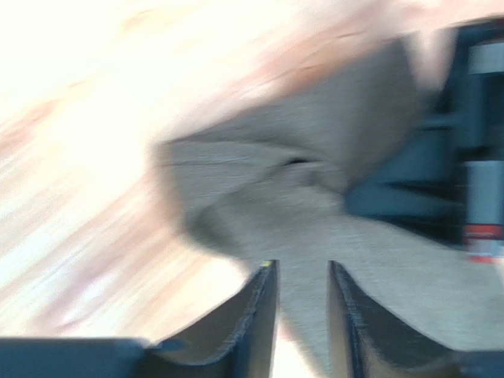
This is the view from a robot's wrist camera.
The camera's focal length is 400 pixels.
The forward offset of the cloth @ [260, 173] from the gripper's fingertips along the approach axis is 91 millimetres.
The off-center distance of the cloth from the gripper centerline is 27 millimetres left.
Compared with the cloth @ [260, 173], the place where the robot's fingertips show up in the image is lower.
